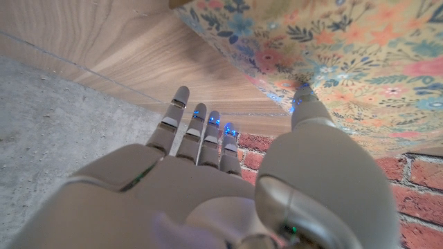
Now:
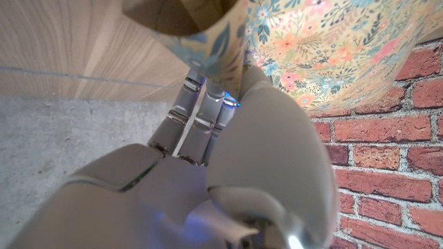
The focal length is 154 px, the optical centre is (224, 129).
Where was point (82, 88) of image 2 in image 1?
[84, 77]
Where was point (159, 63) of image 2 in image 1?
[165, 86]
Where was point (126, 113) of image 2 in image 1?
[117, 111]
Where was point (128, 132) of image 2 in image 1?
[112, 130]
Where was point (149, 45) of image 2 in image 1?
[162, 72]
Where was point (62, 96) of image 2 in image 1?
[61, 76]
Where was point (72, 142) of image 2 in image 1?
[50, 120]
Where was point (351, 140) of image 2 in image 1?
hidden
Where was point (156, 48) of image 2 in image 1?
[166, 76]
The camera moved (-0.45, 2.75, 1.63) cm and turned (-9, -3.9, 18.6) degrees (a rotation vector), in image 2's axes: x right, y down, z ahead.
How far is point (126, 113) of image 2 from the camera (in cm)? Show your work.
In image 1: (117, 111)
Lens distortion: small
Without the rotation = (117, 111) rotated by (9, 3.9, -18.6) degrees = (127, 120)
Shift in y = 120 - 113 = 7 px, too small to triangulate
Depth by eye ≈ 58.3 cm
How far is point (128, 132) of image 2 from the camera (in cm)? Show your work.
In image 1: (112, 130)
Lens distortion: small
Without the rotation = (112, 130) rotated by (9, 3.9, -18.6) degrees = (130, 139)
Shift in y = 139 - 132 = 7 px, too small to triangulate
Depth by eye ≈ 58.3 cm
